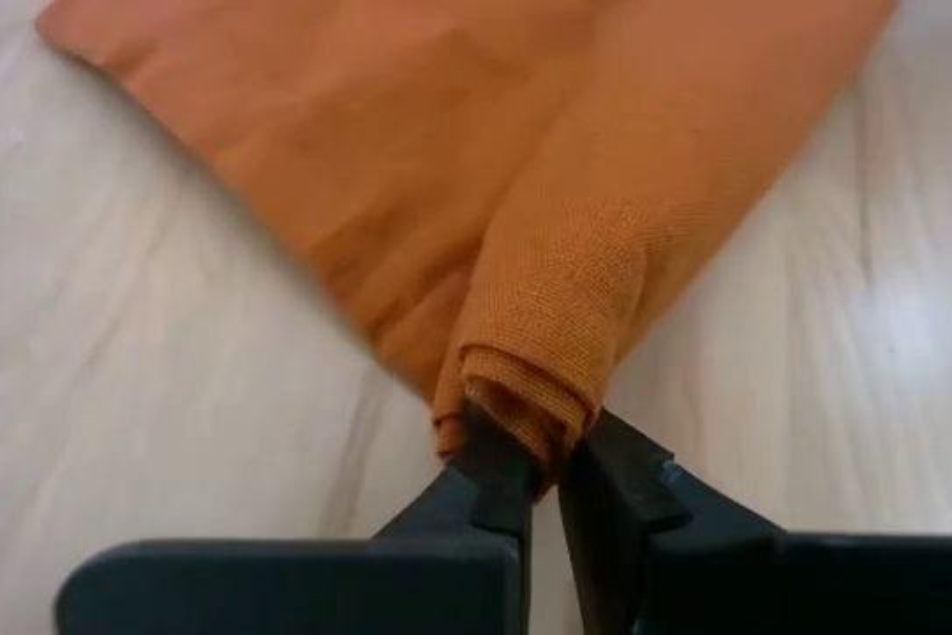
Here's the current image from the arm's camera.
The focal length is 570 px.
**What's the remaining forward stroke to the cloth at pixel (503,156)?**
The forward distance from the fingertips along the approach axis to the cloth is 4.1 cm.

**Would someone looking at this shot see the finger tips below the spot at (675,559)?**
No.

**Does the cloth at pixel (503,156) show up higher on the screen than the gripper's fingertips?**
Yes.

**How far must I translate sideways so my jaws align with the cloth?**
The lateral shift required before the jaws line up with the cloth is 0.5 cm to the left.

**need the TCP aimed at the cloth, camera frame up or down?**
In this camera frame, the fingers aim at the cloth once they move up.

